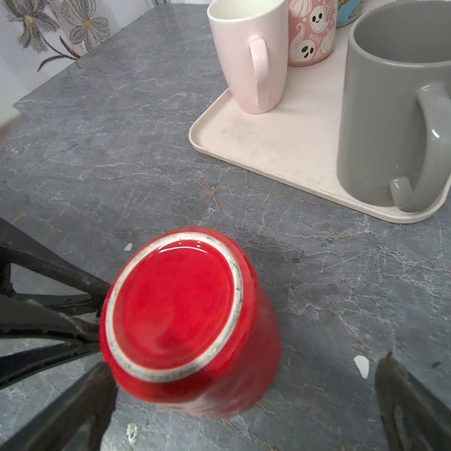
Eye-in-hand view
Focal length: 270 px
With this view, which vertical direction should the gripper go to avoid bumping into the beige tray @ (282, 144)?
down
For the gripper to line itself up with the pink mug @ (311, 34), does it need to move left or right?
right
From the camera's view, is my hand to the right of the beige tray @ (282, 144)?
nope
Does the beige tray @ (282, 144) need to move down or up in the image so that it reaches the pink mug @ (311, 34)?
up
